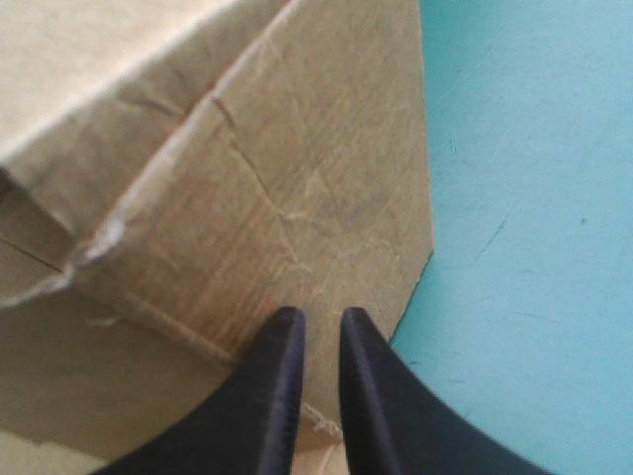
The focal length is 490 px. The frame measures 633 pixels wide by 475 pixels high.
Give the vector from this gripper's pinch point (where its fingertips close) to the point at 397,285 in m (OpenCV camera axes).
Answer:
(0.033, -0.002, 0.083)

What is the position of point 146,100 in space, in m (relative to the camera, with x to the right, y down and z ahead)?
(-0.025, -0.017, 0.072)

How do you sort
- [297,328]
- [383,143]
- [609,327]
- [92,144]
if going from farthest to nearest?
[609,327] > [383,143] > [297,328] > [92,144]

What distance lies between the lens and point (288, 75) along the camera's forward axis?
94 mm

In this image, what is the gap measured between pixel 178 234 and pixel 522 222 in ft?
0.663

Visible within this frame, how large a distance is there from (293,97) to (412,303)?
0.162 meters

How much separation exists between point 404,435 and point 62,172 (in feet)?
0.193

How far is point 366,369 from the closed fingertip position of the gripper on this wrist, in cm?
3.5

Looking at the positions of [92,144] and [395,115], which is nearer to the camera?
[92,144]

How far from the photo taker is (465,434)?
70 millimetres

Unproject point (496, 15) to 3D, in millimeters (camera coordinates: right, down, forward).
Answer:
(111, -122, 302)

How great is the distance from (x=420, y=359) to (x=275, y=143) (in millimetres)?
161

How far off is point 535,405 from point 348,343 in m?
0.144

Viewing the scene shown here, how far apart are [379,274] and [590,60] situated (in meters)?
0.191

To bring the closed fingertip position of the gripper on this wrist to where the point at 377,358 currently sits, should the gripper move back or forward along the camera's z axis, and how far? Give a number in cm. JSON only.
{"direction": "back", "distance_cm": 3.0}

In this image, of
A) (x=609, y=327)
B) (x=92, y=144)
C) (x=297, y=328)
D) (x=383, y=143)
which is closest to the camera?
(x=92, y=144)

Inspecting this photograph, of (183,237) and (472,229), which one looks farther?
(472,229)

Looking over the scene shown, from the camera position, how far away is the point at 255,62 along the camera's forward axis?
86 millimetres

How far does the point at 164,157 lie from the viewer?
77mm

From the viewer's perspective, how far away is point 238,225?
9.6 centimetres

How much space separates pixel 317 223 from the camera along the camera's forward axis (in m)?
0.124

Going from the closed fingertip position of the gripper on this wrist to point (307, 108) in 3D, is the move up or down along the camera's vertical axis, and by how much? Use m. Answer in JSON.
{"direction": "up", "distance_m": 0.055}

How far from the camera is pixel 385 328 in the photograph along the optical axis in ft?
0.703

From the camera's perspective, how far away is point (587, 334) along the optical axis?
0.212 meters

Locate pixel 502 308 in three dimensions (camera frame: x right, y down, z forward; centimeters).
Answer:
(8.6, 4.3, 22.6)

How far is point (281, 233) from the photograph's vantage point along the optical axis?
0.362 ft

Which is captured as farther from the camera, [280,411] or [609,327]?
[609,327]
